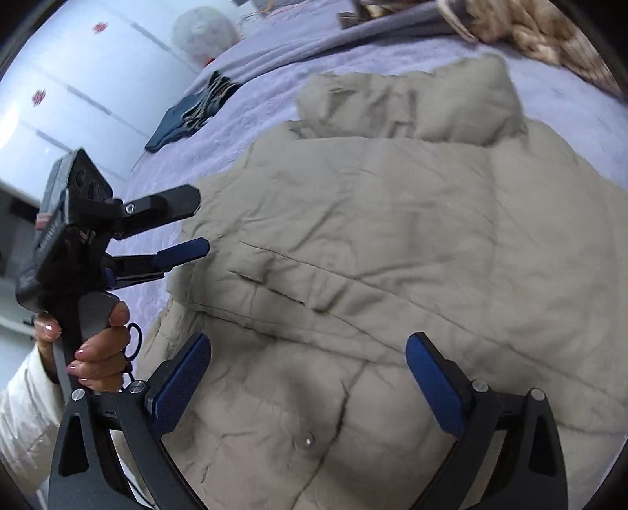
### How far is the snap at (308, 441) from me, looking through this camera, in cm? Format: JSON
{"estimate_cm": 12.8}

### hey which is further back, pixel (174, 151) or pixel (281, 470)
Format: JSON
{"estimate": "pixel (174, 151)"}

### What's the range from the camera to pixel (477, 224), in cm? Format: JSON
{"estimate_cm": 12.6}

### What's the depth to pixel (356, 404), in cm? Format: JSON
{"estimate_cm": 12.9}

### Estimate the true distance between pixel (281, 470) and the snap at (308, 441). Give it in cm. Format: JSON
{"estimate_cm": 3.7}

